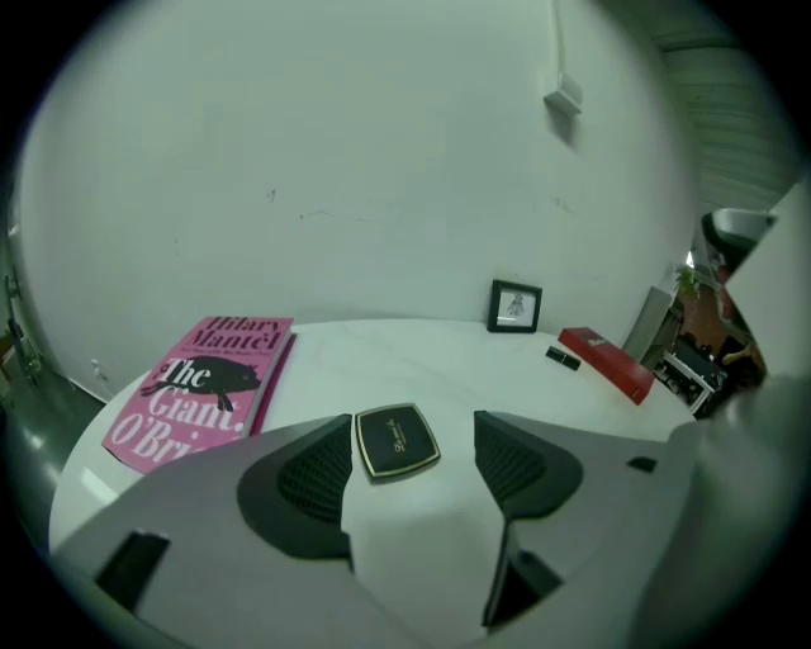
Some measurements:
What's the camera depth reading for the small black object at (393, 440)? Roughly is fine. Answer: approximately 15 centimetres
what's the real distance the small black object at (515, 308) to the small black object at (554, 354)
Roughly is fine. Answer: approximately 13 centimetres
